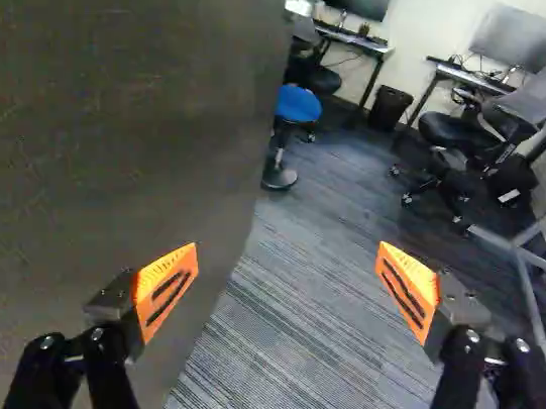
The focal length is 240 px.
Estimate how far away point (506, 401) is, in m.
0.093
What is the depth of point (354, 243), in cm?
137.2
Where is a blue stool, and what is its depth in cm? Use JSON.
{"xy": [297, 104], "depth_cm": 123.8}
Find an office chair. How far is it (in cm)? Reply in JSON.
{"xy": [461, 133], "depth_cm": 152.7}
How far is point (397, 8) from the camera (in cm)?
225.2
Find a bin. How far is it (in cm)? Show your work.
Pixel: (391, 108)
Opposite edges: (373, 105), (401, 114)
Apparent span = √((401 − 373)² + (114 − 105)²) = 29 px
True span ≈ 31.3 cm
Distance = focal length × true span / apparent span = 240 × 31.3 / 29 = 259.0 cm
